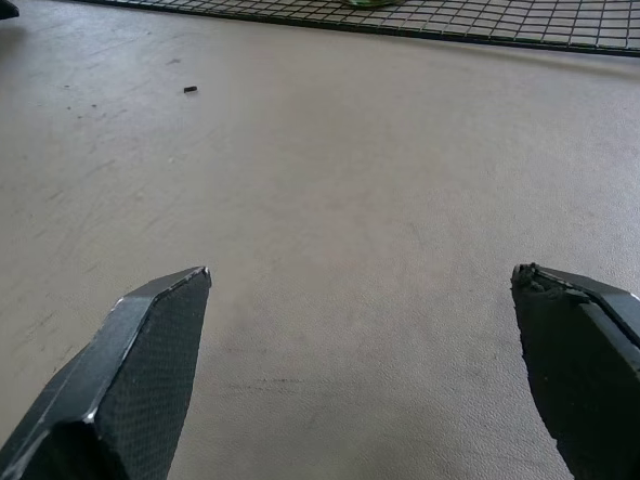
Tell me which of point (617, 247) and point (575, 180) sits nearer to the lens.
Point (617, 247)
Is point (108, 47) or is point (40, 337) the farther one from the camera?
Point (108, 47)
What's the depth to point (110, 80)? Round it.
25 cm
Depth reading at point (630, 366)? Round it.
6 cm
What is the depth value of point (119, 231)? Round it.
16 cm
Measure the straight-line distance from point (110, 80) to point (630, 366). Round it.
27 cm
